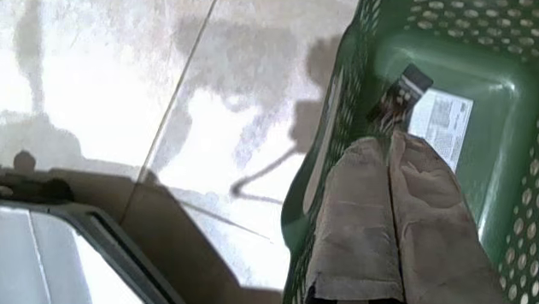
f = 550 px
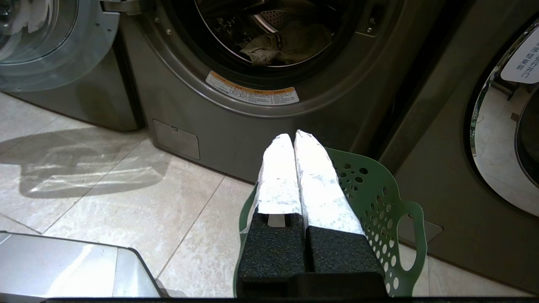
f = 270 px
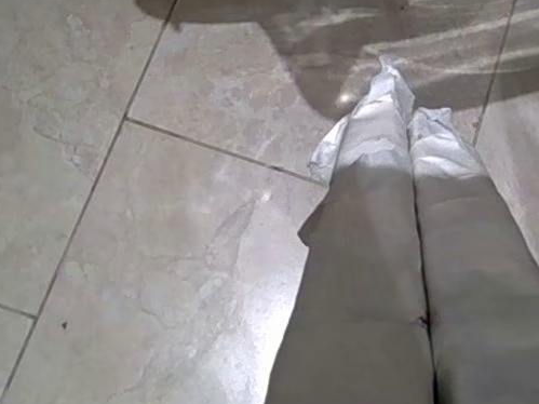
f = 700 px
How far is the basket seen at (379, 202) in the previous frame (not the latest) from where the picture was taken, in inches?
24.4
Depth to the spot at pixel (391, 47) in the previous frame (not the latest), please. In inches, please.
19.7
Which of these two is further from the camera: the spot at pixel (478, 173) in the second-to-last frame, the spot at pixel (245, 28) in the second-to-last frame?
spot at pixel (245, 28) in the second-to-last frame
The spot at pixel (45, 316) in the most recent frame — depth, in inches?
27.0
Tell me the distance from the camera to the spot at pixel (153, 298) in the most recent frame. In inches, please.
26.9
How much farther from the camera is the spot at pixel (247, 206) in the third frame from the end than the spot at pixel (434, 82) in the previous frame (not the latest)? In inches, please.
8.0
